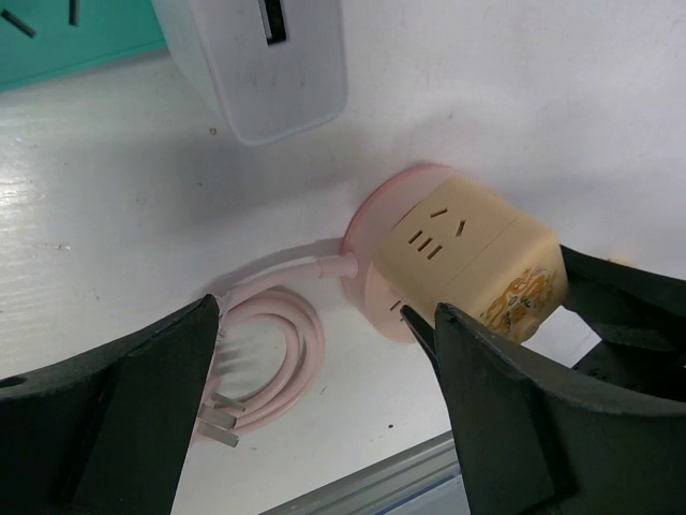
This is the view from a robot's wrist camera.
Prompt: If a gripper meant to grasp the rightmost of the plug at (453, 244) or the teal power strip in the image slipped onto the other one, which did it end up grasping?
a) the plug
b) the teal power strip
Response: b) the teal power strip

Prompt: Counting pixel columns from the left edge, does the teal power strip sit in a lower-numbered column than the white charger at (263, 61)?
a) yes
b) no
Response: a) yes

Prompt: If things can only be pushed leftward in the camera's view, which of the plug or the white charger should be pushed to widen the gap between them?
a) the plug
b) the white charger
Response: b) the white charger

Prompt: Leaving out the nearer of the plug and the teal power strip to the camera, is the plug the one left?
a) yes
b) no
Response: a) yes

